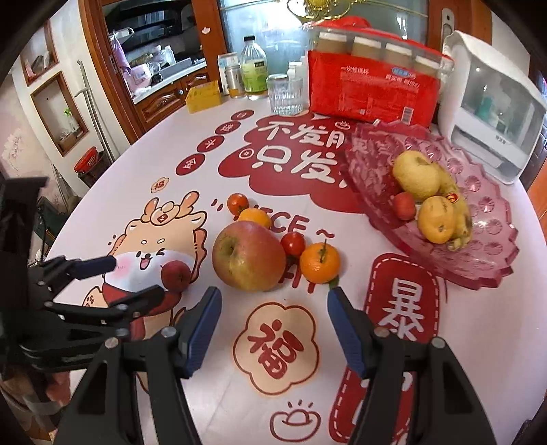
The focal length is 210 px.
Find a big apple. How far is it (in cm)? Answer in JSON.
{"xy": [248, 260], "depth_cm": 16.4}
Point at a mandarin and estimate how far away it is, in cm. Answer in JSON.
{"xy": [319, 263], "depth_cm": 18.0}
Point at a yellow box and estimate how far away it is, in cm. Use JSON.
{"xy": [203, 98], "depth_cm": 47.5}
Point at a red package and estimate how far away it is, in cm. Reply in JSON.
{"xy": [372, 89], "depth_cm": 30.1}
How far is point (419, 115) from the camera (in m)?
0.30
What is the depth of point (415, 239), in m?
0.21
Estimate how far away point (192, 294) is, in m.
0.21
